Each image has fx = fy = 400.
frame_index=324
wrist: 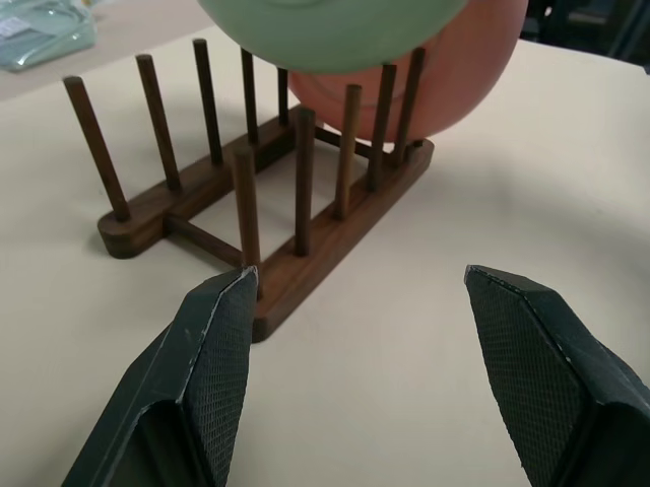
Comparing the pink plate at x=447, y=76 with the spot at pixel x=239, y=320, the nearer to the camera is the spot at pixel x=239, y=320.
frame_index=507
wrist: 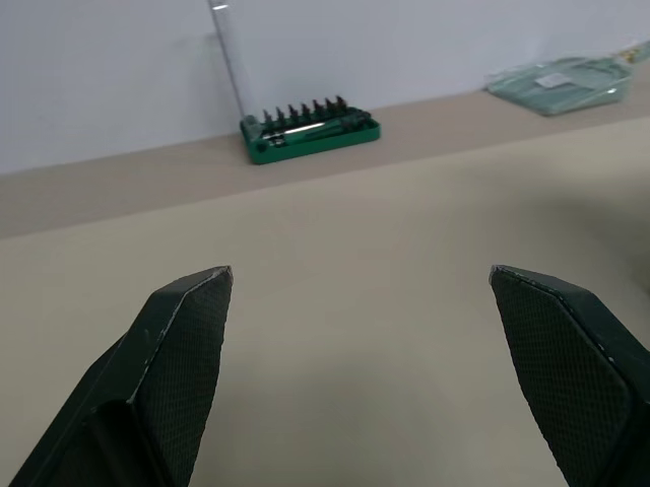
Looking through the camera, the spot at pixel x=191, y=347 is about 74mm away.
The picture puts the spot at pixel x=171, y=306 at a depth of 72mm.
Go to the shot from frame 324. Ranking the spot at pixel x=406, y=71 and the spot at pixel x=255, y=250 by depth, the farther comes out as the spot at pixel x=406, y=71.
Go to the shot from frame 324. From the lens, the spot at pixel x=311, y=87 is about 287mm away.
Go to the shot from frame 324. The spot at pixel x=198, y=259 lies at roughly 219mm from the camera.
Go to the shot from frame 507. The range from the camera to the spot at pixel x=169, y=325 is 67mm.
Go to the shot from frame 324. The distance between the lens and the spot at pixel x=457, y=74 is 227mm.
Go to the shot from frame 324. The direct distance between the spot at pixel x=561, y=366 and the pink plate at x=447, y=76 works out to 206mm.
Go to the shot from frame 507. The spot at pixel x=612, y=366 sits 60mm from the camera.
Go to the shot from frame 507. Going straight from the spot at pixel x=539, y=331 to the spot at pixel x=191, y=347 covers 68mm.
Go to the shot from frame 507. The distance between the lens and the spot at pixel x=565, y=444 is 71mm.
